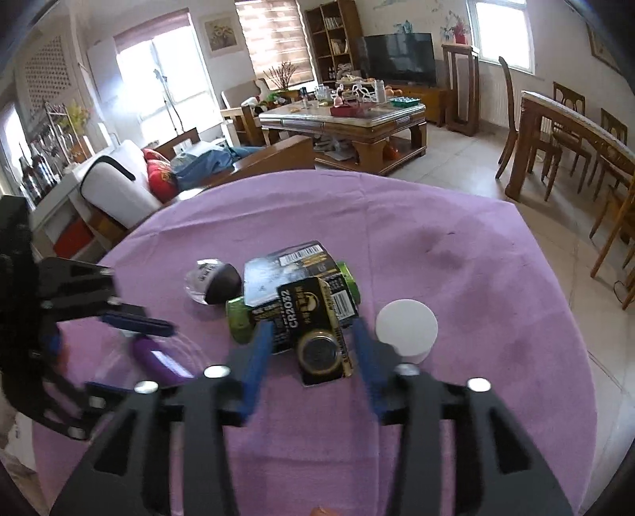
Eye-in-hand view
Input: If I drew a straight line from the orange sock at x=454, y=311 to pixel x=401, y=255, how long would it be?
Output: I can't tell, because I don't see any orange sock.
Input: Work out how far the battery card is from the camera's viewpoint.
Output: around 12.5cm
